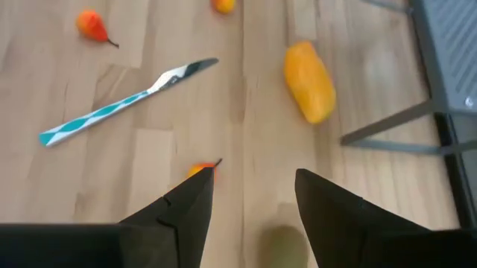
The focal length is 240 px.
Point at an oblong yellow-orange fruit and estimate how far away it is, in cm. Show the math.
Pixel: (307, 77)
Endpoints: (291, 46), (327, 117)
Apparent size = √((327 − 291)² + (117 − 46)²) = 80 px
True size ≈ 11.1 cm
Distance from the camera = focal length × true size ÷ apparent size = 240 × 11.1 ÷ 80 = 33.3 cm
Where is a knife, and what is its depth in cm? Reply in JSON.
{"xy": [55, 135], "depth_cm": 25.2}
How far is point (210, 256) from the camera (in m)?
0.278
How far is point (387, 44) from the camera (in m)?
0.474
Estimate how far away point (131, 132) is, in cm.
28.5
